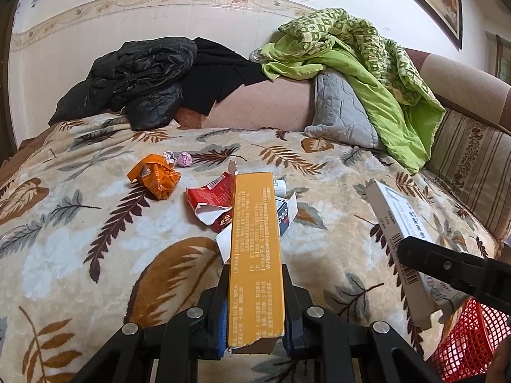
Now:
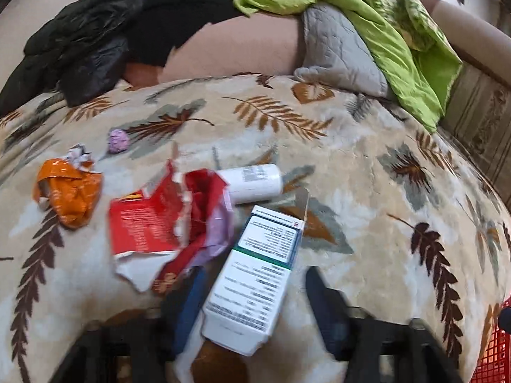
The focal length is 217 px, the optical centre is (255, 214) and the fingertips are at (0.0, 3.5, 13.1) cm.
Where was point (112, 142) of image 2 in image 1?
[183, 159]
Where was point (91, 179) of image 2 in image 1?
[176, 173]
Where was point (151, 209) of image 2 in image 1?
[214, 193]
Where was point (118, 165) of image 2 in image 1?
[186, 173]
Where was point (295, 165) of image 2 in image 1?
[295, 186]
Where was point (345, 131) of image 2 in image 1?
[333, 170]
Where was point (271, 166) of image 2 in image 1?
[282, 181]
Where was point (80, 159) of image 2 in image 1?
[169, 160]
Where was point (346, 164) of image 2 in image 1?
[330, 189]
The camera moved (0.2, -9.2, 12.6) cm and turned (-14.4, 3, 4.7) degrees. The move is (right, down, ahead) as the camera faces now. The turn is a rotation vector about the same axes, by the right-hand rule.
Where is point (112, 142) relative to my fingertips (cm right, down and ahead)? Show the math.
In image 1: (183, 159)
Lens distortion: too large to triangulate
Estimated depth ≈ 20.0 cm
Right of the camera ≈ -16.4 cm
Down from the camera ≈ -8.4 cm
From the fingertips = (right, down, depth) − fingertips = (-16.4, -8.4, 20.0) − (0.0, 3.5, 13.1) = (-16.4, -11.9, 6.9) cm
Is that point where the fingertips would close? no
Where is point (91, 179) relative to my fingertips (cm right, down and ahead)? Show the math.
In image 1: (176, 173)
Lens distortion: too large to triangulate
Estimated depth ≈ 14.6 cm
Right of the camera ≈ -14.1 cm
Down from the camera ≈ -3.0 cm
From the fingertips = (right, down, depth) − fingertips = (-14.1, -3.0, 14.6) − (0.0, 3.5, 13.1) = (-14.1, -6.5, 1.5) cm
Is that point where the fingertips would close? no
